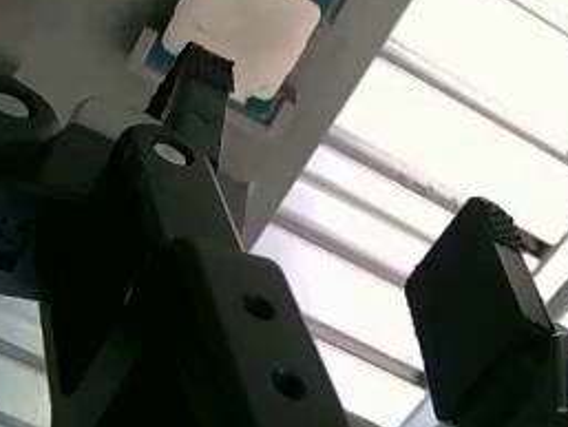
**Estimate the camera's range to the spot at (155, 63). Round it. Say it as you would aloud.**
thirty centimetres

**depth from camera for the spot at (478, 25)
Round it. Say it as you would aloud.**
thirty-one centimetres

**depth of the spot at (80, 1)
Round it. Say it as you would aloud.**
thirty centimetres

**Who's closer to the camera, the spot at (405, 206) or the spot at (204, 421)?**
the spot at (204, 421)

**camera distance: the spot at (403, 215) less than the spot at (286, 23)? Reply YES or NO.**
NO

